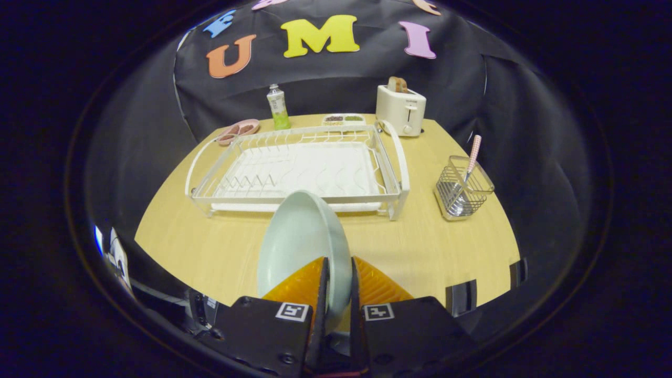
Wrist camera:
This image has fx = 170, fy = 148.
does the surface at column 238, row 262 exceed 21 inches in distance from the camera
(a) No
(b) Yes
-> a
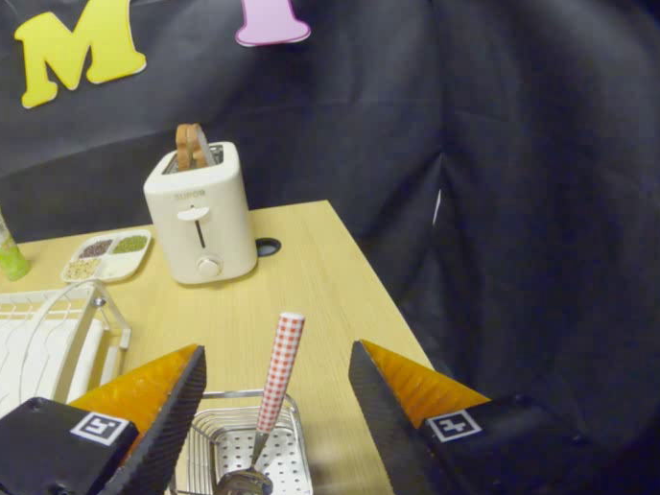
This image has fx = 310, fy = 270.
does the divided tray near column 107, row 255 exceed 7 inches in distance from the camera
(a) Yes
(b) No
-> a
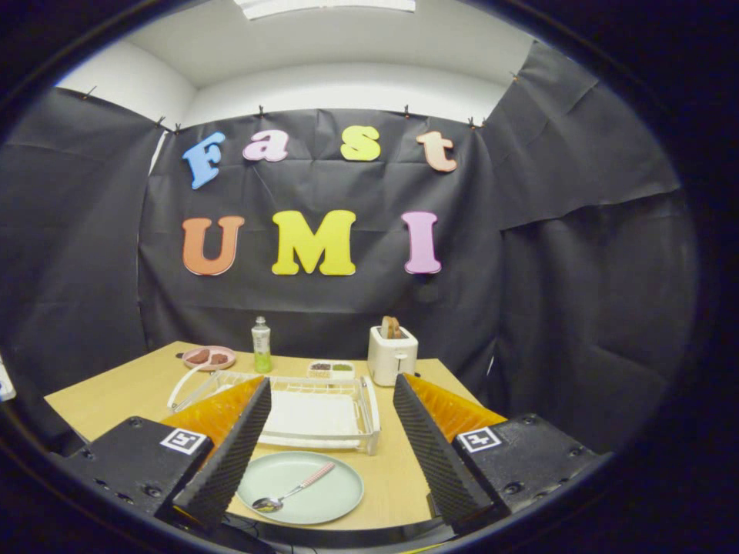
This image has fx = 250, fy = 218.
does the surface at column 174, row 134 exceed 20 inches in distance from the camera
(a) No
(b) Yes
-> b
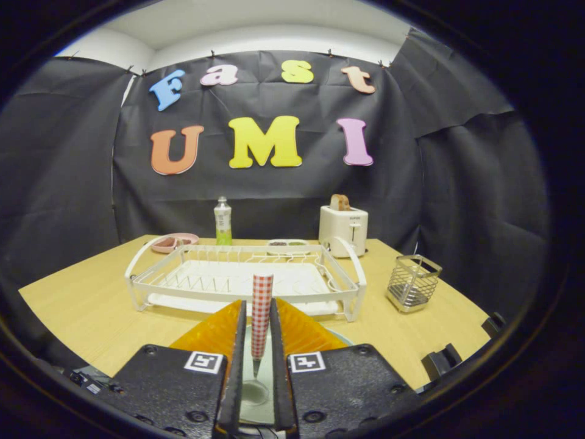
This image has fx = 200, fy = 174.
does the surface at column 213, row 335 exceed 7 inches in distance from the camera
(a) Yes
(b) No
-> b
